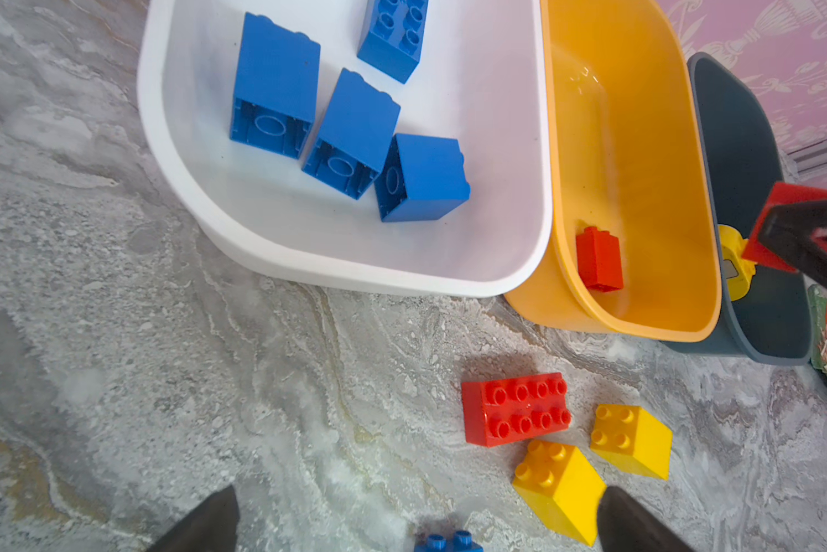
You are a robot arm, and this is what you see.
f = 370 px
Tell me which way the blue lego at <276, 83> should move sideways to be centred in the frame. right
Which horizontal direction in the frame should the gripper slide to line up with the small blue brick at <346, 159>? left
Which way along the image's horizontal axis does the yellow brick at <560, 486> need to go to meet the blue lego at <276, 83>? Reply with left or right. left
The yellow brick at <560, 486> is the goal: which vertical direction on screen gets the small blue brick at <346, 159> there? down
